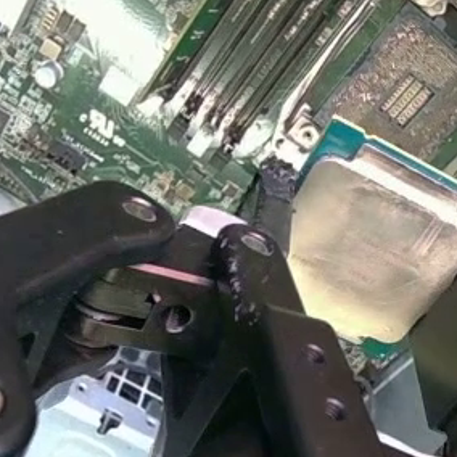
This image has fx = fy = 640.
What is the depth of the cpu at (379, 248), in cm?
14.9
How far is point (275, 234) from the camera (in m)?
0.12
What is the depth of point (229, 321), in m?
0.10
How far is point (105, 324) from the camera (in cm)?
9.8
